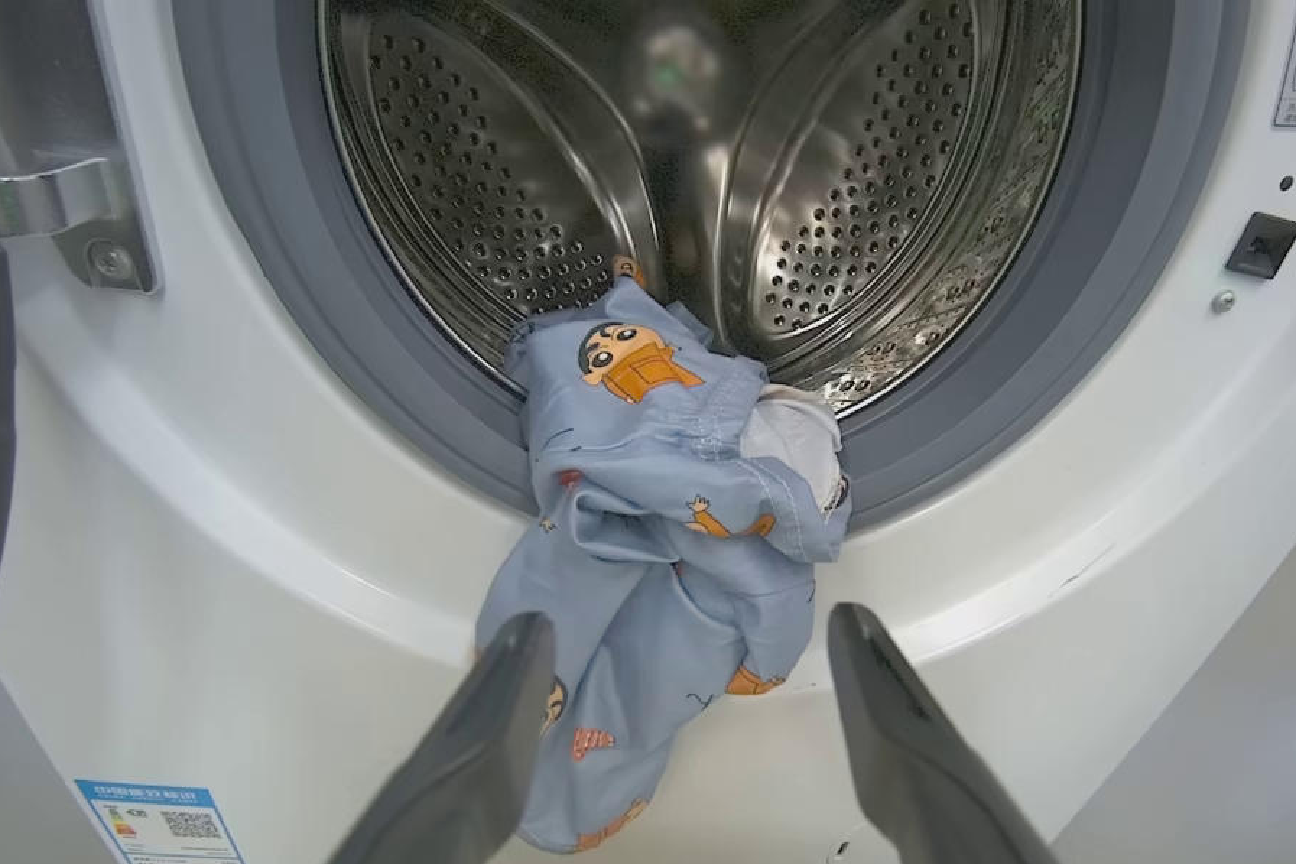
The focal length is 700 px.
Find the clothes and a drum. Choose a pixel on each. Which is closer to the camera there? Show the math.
Clothes: pixel (655, 533), depth ≈ 26.1 cm
Drum: pixel (714, 159), depth ≈ 53.7 cm
Depths: 26.1 < 53.7
Closer to the camera: clothes
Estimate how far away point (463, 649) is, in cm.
32.3
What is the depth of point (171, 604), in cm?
28.6
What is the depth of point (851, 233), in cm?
59.9
